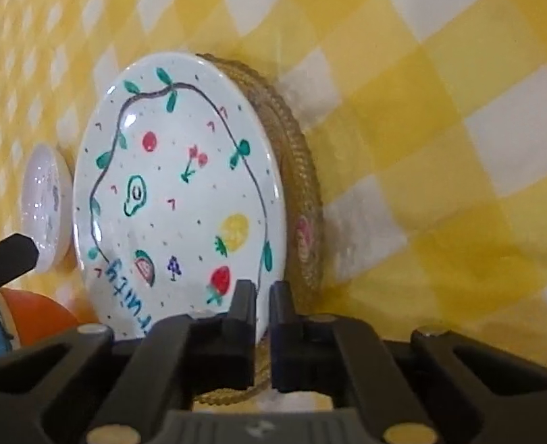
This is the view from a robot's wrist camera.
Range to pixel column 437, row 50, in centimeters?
Close to 15.7 cm.
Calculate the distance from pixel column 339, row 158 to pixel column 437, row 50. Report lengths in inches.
2.1 in
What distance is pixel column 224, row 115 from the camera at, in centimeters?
Its depth is about 19.1 cm.
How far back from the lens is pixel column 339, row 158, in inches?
It's 7.4 in away.
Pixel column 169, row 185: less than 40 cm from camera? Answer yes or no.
Yes.
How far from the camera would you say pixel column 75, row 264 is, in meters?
I'd estimate 0.364 m.
